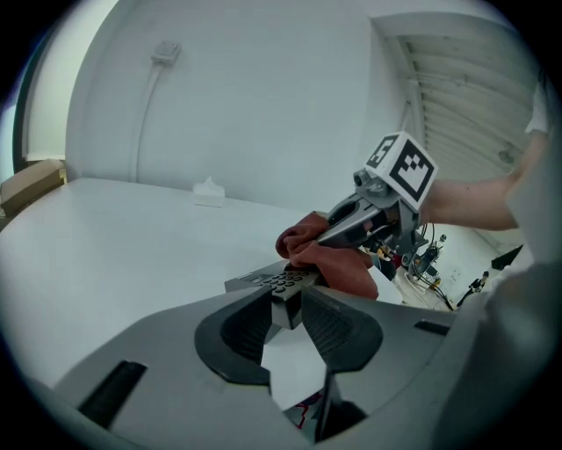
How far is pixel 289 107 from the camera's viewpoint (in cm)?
49.8

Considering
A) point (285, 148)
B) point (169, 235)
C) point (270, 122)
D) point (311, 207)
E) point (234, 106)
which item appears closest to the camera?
point (169, 235)

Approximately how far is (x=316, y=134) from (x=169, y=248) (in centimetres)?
81.0

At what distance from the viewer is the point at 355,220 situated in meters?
0.160

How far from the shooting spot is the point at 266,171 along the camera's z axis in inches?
24.90

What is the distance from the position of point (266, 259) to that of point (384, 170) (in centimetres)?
27.2

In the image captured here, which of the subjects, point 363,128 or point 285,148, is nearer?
point 285,148

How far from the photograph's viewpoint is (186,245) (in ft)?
0.768

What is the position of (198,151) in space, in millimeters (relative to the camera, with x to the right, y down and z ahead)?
(-333, -287, 433)

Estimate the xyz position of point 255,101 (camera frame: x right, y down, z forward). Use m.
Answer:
(-0.109, -0.506, 0.425)

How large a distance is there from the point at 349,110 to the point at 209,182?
0.922 m

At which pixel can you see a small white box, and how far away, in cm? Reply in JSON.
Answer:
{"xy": [209, 192], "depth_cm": 37.8}

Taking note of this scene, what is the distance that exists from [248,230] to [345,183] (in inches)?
37.84

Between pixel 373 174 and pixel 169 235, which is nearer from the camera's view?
pixel 373 174

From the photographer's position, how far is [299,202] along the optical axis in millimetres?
858

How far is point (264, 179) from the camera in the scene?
25.67 inches

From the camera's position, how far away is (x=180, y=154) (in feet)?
1.318

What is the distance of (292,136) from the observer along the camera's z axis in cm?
59.2
